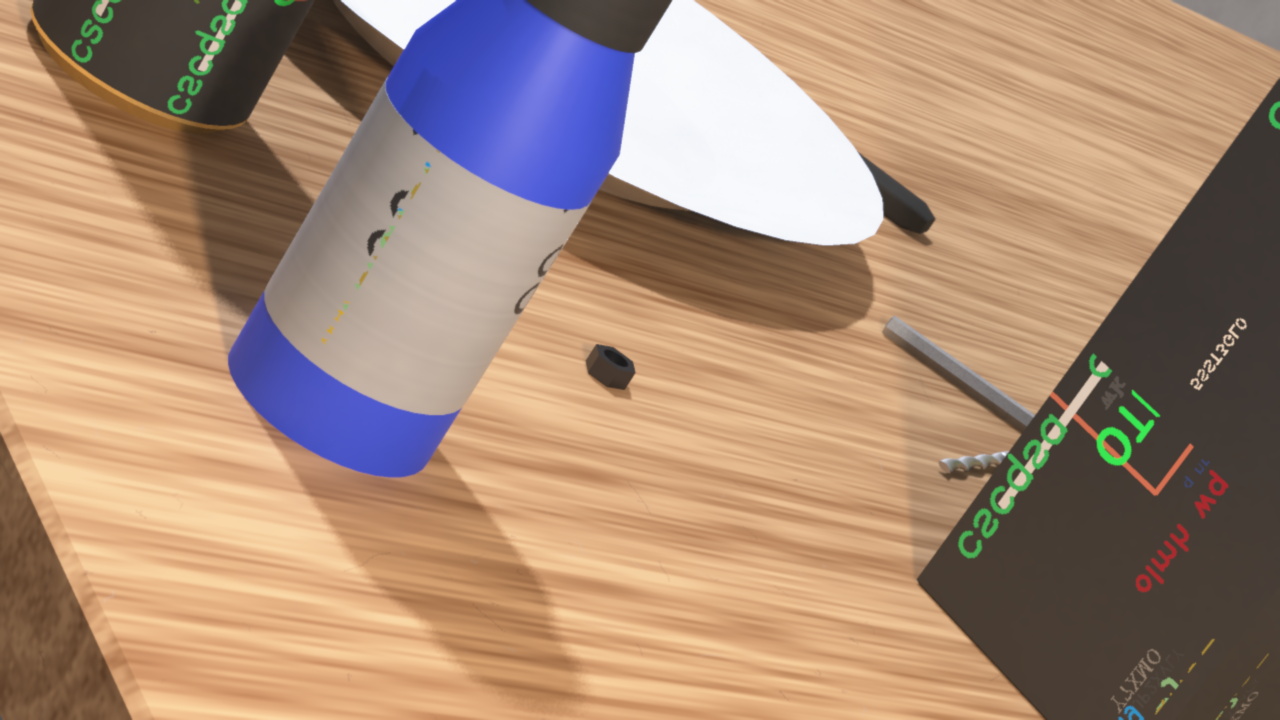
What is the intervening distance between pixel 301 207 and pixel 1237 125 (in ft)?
2.74

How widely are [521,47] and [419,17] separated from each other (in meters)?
0.27

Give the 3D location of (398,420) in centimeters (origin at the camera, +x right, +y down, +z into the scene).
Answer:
(-4.4, 1.1, 47.5)

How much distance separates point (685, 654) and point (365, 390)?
0.258ft

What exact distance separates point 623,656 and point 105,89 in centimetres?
17.6

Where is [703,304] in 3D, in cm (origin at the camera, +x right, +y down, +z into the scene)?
(1.6, -1.4, 65.6)

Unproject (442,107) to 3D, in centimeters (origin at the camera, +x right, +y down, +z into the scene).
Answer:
(-3.4, -4.4, 45.2)

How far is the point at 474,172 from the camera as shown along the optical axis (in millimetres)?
453

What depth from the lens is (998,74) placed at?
1093mm

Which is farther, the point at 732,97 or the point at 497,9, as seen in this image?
the point at 732,97

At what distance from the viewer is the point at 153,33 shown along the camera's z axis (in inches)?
21.55

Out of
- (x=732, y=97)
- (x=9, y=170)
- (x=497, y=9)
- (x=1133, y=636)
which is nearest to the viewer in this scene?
(x=497, y=9)

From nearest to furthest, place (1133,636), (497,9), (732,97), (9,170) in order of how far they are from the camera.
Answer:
(497,9) < (9,170) < (1133,636) < (732,97)

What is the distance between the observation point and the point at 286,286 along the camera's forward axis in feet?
1.56

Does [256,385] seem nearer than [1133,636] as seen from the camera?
Yes

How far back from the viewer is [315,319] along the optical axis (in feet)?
1.54

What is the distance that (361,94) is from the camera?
2.127 feet

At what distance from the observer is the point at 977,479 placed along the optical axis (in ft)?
2.16

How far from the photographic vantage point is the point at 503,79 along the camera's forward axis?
1.475 feet

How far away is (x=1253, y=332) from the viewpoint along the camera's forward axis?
1.738 feet

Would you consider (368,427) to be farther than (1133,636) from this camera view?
No

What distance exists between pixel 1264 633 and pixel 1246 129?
0.10m

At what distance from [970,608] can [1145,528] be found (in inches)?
1.83
